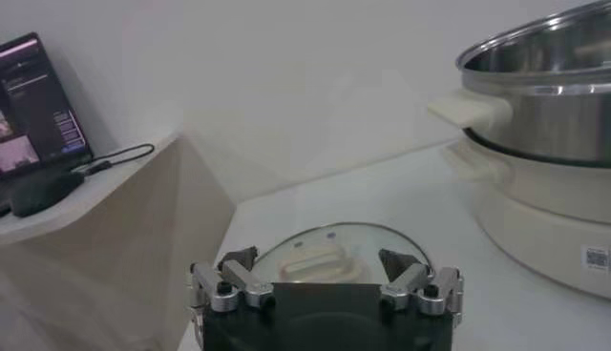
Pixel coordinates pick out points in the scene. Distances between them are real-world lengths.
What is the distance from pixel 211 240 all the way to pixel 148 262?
0.194 metres

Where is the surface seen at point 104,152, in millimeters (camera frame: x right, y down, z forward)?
(-448, -54, 689)

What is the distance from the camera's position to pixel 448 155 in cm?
35.6

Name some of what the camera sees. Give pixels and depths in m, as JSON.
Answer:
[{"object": "steamer", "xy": [538, 105], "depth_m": 0.243}, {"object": "cover", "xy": [337, 258], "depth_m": 0.383}]

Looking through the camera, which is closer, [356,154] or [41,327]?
[356,154]

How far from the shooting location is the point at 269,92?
0.627 m

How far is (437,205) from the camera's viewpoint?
0.486 metres

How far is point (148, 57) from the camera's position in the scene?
23.85 inches

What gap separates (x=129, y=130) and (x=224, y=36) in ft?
0.956

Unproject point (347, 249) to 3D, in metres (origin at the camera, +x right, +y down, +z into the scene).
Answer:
(0.059, 0.106, 0.459)

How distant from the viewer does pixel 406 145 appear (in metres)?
0.663

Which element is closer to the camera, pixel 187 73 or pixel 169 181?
pixel 187 73

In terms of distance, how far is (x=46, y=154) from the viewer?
0.658 meters

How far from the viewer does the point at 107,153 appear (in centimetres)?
68.9

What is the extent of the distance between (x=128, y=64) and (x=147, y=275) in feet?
1.776

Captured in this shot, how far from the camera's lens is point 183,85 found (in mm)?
626

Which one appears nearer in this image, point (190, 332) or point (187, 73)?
point (190, 332)

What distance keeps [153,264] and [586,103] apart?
2.952 feet
